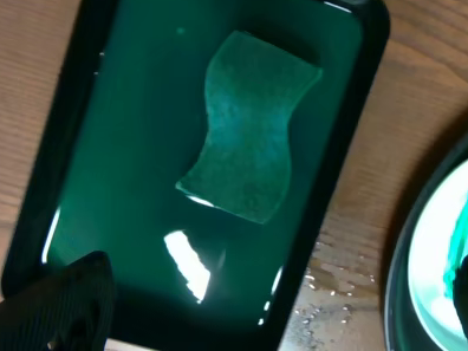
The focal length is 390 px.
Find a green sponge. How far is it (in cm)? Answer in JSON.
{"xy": [260, 78], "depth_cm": 25.4}
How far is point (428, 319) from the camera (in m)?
0.301
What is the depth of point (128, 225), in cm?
28.3
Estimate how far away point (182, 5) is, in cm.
27.1
